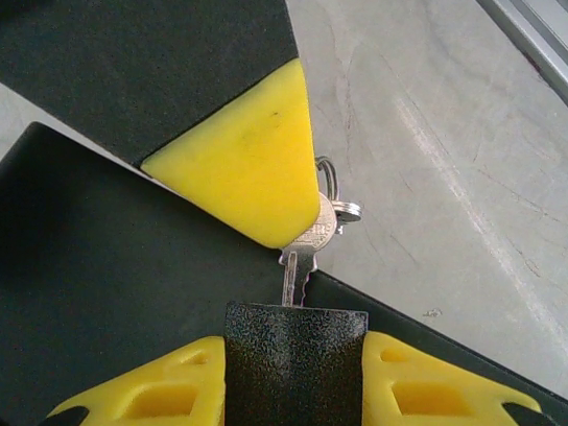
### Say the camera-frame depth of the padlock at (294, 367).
8.6 centimeters

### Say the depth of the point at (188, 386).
7.0 centimeters

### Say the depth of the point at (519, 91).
29.9 centimeters

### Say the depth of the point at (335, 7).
33.7 centimeters

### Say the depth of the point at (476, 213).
27.8 centimeters

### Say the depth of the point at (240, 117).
7.3 centimeters

